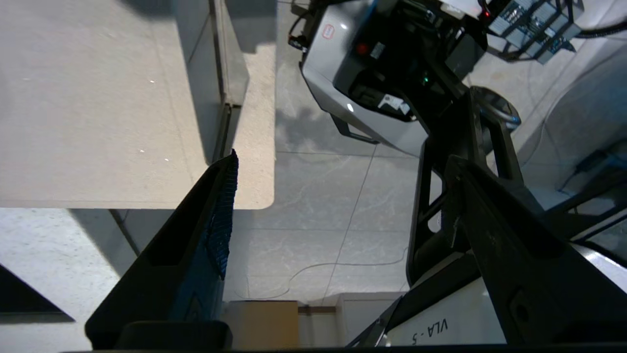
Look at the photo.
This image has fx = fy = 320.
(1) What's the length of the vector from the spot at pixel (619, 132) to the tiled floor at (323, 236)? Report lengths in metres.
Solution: 1.35
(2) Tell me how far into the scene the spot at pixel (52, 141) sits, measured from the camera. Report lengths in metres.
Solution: 0.22
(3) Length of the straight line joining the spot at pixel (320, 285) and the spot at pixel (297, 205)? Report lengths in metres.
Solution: 0.87
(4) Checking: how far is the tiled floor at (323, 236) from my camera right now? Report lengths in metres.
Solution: 1.70
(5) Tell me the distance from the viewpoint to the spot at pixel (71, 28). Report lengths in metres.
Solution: 0.16
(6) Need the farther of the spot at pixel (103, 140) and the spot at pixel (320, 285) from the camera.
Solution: spot at pixel (320, 285)
